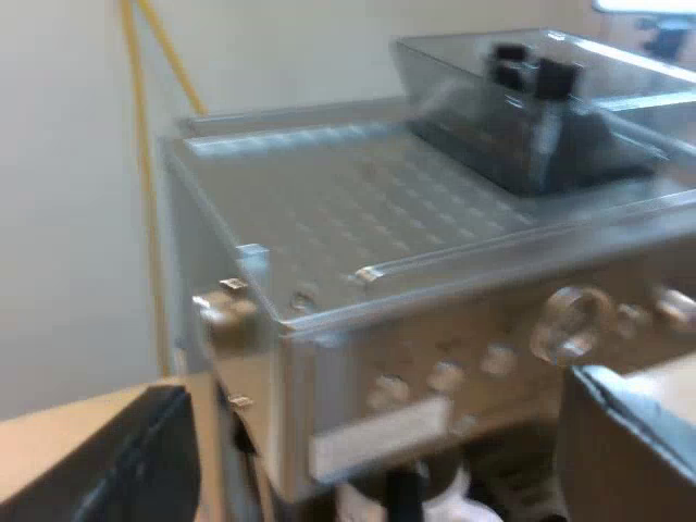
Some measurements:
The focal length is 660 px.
Between point column 17, row 227 and the smoked bean hopper located at column 533, row 103, the one closer to the camera is the smoked bean hopper located at column 533, row 103.
The depth of the dial located at column 571, row 321 is 32.9 centimeters.
The depth gap between point column 343, row 149 and the farther point column 38, row 230 is 19.1 centimeters.
